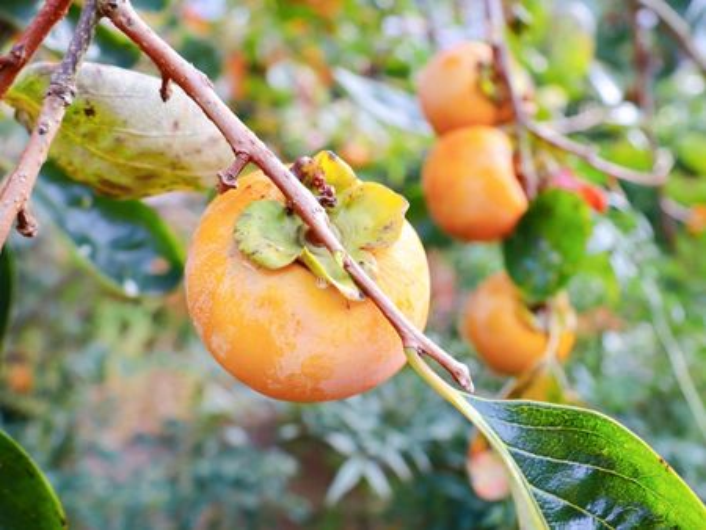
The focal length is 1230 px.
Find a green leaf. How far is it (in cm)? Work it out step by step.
Pixel: (126, 132)
Edge pixels: (10, 90), (223, 166)
Size in the image = √((223 − 10)² + (166 − 90)²) = 226 px
Physical size ≈ 7.6 cm
Distance from the camera = focal length × physical size ÷ size in the image = 1230 × 7.6 ÷ 226 = 41.4 cm
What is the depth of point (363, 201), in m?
0.38
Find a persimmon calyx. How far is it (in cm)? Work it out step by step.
Pixel: (347, 217)
Edge pixels: (237, 242), (408, 206)
Size in the image = √((408 − 237)² + (242 − 206)²) = 175 px
Physical size ≈ 5.3 cm
Distance from the camera = focal length × physical size ÷ size in the image = 1230 × 5.3 ÷ 175 = 37.3 cm
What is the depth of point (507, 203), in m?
0.62
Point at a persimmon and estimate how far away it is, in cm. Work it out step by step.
Pixel: (295, 309)
Edge pixels: (185, 272), (402, 353)
Size in the image = √((402 − 185)² + (353 − 272)²) = 232 px
Physical size ≈ 6.8 cm
Distance from the camera = focal length × physical size ÷ size in the image = 1230 × 6.8 ÷ 232 = 36.1 cm
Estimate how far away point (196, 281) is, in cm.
36.8
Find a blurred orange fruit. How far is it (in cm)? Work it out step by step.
Pixel: (510, 326)
Edge pixels: (466, 304), (567, 356)
Size in the image = √((567 − 466)² + (356 − 304)²) = 114 px
Physical size ≈ 6.2 cm
Distance from the camera = focal length × physical size ÷ size in the image = 1230 × 6.2 ÷ 114 = 66.9 cm
